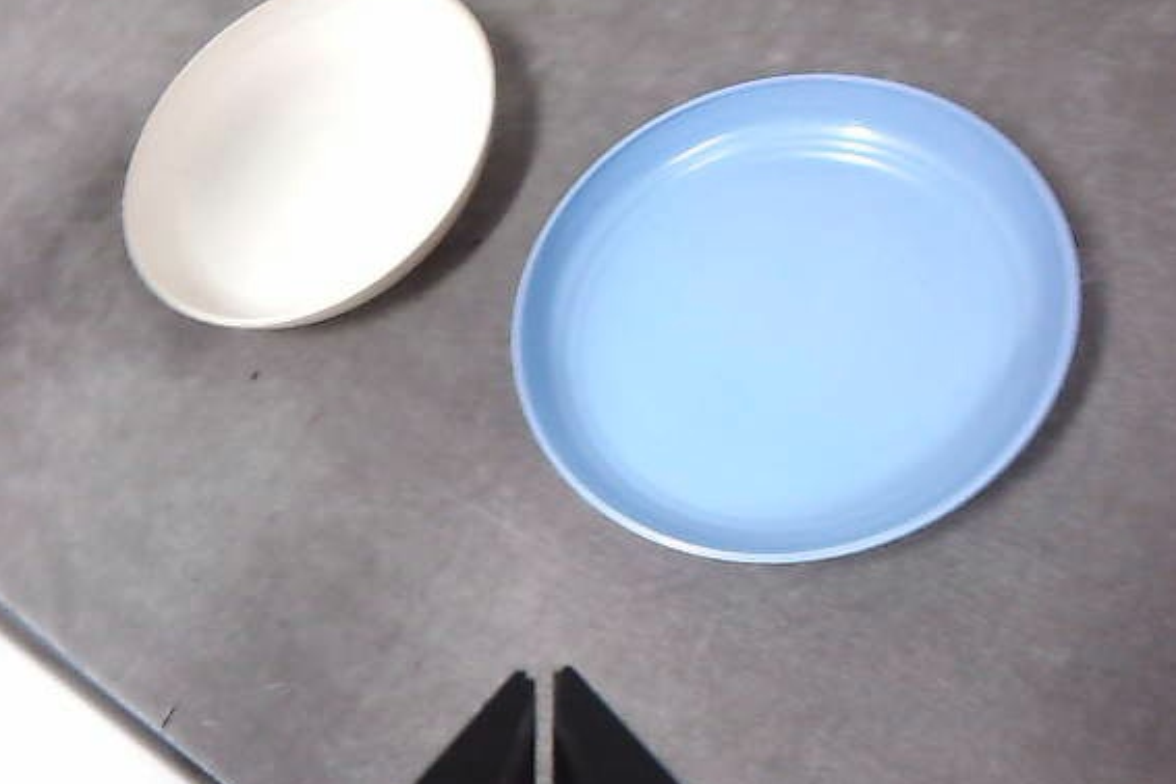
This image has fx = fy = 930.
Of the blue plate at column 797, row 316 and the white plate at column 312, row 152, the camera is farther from the white plate.
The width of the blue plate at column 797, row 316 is 8 inches.
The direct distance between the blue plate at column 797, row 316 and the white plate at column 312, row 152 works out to 10 inches.
